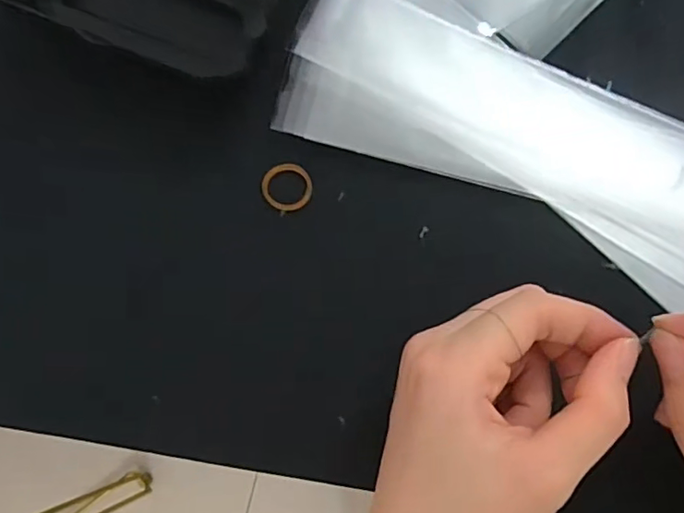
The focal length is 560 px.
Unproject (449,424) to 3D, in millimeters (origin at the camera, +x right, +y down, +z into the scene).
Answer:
(31, 49, 157)

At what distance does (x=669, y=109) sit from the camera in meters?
0.223

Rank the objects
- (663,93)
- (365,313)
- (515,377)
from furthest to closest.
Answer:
(365,313)
(663,93)
(515,377)

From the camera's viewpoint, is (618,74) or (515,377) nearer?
(515,377)

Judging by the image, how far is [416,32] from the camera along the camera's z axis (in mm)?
238

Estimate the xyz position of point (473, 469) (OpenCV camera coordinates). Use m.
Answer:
(0.039, 0.062, 0.157)

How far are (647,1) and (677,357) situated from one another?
164mm

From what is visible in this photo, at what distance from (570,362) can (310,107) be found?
14.3 cm

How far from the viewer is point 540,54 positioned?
0.230 meters

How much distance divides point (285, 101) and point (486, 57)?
86 mm

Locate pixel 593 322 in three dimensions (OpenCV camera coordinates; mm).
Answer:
(81, 21, 170)

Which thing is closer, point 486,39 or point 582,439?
point 582,439

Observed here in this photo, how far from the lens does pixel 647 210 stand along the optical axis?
216mm

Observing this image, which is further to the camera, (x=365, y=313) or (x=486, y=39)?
(x=365, y=313)

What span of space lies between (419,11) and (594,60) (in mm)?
78

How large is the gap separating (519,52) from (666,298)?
4.71 inches

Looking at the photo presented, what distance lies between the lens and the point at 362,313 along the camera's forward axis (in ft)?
1.109

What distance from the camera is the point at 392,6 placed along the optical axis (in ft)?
0.786

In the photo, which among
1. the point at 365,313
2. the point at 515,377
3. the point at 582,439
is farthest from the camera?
the point at 365,313

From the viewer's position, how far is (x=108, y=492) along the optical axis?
927mm

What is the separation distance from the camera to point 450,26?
0.236m

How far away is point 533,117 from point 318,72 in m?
0.091

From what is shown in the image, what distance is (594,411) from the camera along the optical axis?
0.154 metres
